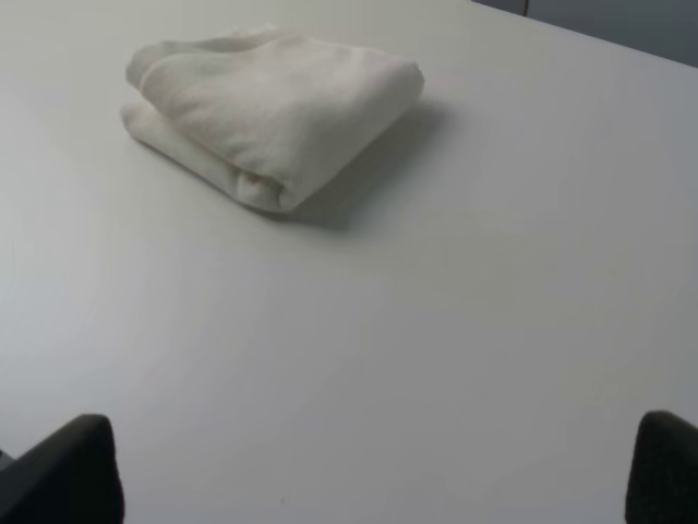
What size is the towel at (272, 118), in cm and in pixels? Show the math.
True span ≈ 18.6 cm
Edge pixels: (134, 87), (370, 141)
Span in the image = √((370 - 134)² + (141 - 87)²) = 242 px
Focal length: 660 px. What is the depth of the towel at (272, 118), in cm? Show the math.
Distance from the camera = focal length · true span / span in the image = 660 · 18.6 / 242 = 50.7 cm
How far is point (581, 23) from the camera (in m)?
0.723
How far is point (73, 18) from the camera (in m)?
0.649
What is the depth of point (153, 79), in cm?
51.0
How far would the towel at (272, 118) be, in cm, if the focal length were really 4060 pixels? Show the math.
Distance from the camera = focal length · true span / span in the image = 4060 · 18.6 / 242 = 312.0 cm
